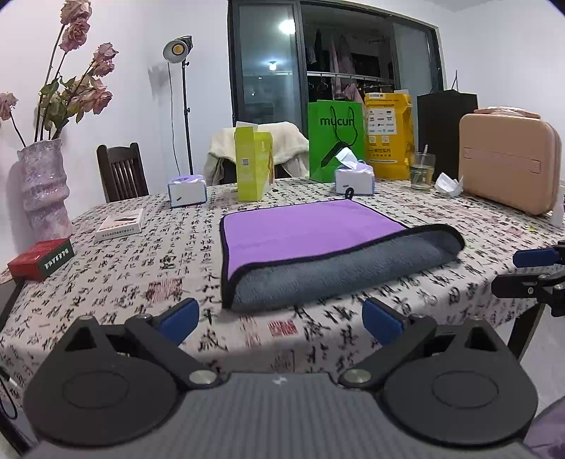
how far is it the yellow-green carton at 254,164 to the table at 141,279
[cm] -> 39.9
Tell me if the yellow bag at 388,136 is beyond 200 cm from the camera. True or false? -> false
Depth estimate for the table at 141,279, please. [cm] -> 29.9
Where along the depth axis is the green bag at 335,138, counting from the camera, in cm? -> 79.7
Determine the additional camera distance of the tissue box at 354,178 over the towel at 318,240. [cm] -> 25.8
Of the yellow-green carton at 254,164 and the surface at 309,188, which has the smaller depth? -> yellow-green carton at 254,164
